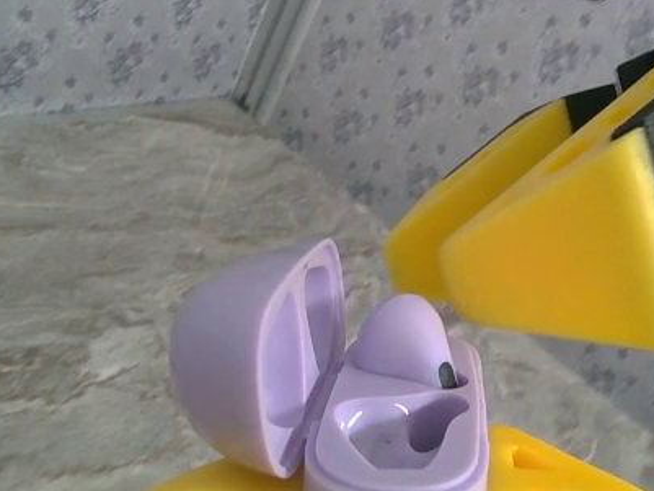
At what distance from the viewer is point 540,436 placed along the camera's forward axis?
0.514 meters

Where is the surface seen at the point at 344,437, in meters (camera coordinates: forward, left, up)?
(0.071, -0.002, -0.021)

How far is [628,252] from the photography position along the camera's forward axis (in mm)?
91

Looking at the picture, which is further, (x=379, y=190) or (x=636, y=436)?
(x=379, y=190)

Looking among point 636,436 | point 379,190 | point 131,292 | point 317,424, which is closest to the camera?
point 317,424

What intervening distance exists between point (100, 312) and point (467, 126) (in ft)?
1.437

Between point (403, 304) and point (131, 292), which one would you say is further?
point (131, 292)

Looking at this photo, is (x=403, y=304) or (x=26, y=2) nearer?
(x=403, y=304)

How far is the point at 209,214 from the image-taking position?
0.565m

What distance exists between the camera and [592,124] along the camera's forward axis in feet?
0.365

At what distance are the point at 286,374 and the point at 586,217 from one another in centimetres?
5.1

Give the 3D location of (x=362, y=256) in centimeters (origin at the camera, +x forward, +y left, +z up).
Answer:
(61.7, -3.5, -1.1)

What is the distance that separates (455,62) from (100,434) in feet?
1.689

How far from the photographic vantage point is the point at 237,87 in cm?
81.2

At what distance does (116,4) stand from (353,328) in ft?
1.193

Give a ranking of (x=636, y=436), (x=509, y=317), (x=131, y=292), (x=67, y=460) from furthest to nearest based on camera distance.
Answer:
(x=636, y=436) > (x=131, y=292) > (x=67, y=460) > (x=509, y=317)

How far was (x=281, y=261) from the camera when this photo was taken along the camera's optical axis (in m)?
0.081

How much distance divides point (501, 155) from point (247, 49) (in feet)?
2.228

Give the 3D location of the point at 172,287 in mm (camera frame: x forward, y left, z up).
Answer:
(473, 111, -30)

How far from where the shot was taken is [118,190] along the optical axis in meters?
0.538

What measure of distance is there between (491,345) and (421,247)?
0.469 meters

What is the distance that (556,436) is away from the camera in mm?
524

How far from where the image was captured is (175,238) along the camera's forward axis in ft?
1.699
